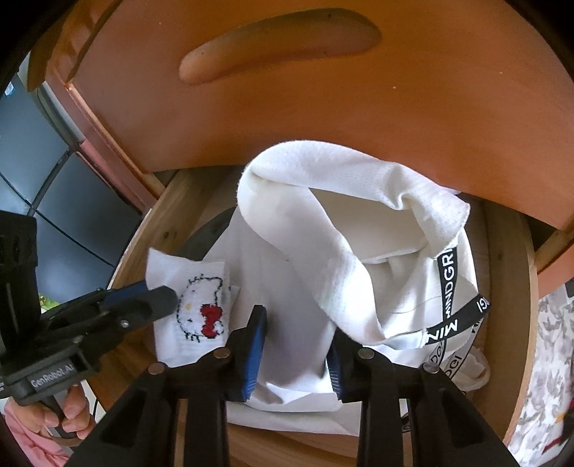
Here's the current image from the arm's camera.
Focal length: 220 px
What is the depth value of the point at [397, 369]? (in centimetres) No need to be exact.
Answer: 7 cm, roughly.
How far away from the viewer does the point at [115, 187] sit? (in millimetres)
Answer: Approximately 1125 mm.
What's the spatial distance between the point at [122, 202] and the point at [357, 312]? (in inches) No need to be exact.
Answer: Straight line: 65 in.
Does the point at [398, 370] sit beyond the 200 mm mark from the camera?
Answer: no
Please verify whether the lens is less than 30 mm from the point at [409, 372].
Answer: no
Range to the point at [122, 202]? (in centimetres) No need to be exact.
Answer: Maybe 117 cm.
